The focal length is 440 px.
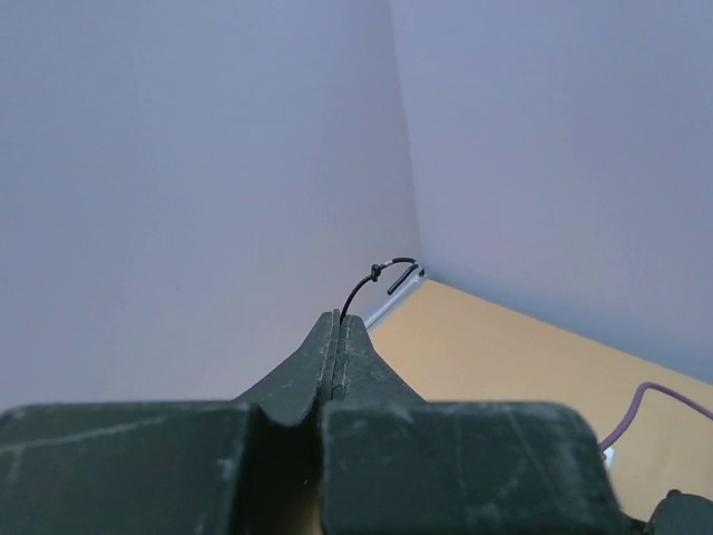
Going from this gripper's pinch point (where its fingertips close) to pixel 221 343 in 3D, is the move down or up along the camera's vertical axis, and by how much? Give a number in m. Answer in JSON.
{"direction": "down", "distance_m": 0.098}

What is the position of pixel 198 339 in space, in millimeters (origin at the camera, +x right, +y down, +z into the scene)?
(-249, 102, 674)

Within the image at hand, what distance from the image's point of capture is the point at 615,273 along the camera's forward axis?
2.422 feet

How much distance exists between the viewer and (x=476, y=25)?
66.9cm

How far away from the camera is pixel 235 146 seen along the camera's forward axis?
2.013 ft

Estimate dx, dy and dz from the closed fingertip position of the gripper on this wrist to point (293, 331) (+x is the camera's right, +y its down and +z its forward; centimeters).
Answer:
(-11.9, 9.3, 67.5)

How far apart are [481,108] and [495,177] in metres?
0.13

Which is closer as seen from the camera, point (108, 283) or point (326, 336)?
point (326, 336)

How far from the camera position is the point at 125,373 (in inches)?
23.71

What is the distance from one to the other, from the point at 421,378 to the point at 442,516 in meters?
0.83

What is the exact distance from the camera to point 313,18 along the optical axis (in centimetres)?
63.8

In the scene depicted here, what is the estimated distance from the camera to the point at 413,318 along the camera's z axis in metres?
0.96

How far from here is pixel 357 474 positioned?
3.1 centimetres

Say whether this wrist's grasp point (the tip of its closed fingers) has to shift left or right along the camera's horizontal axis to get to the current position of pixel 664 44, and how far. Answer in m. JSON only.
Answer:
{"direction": "right", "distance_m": 0.380}

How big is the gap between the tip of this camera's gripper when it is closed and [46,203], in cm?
47.6

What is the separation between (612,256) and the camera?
2.380ft

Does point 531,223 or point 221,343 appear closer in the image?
point 221,343

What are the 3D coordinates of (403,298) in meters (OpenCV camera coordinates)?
(0.104, 0.058, 1.034)

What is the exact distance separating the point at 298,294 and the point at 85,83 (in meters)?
0.45

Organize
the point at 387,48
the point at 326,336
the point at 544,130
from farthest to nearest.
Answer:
the point at 387,48 > the point at 544,130 > the point at 326,336

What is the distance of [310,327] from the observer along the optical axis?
853mm

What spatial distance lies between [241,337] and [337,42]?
0.50 metres

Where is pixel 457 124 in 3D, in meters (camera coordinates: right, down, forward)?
(0.177, -0.272, 0.790)

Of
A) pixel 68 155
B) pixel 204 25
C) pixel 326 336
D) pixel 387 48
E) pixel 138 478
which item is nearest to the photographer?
pixel 138 478

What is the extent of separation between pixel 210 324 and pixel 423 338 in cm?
43.7

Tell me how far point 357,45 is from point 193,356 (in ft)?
1.85
